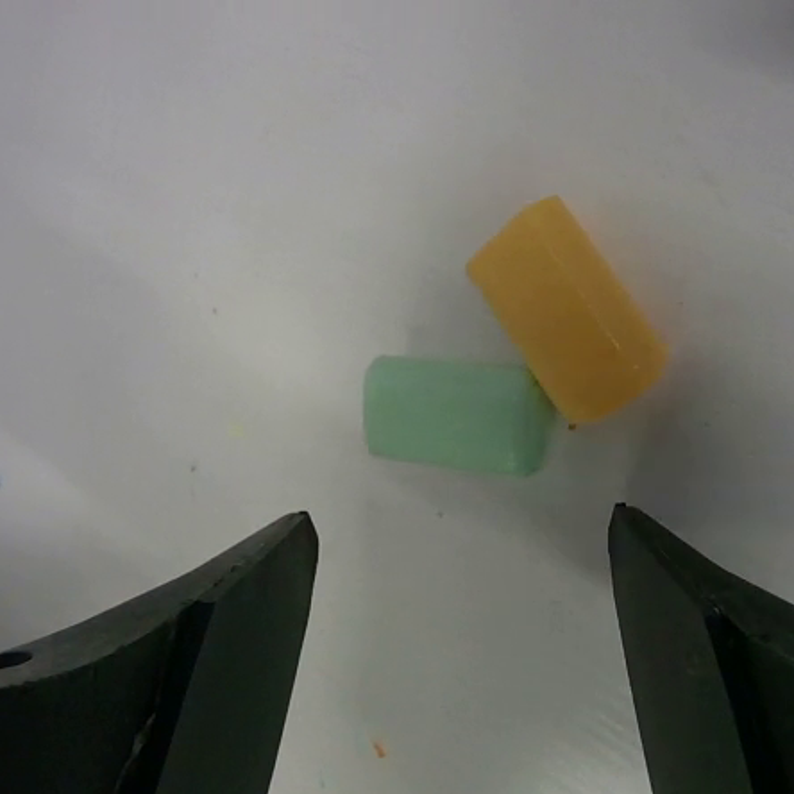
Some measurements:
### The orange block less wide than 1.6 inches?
Yes

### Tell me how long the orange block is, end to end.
About 1.5 inches, I think.

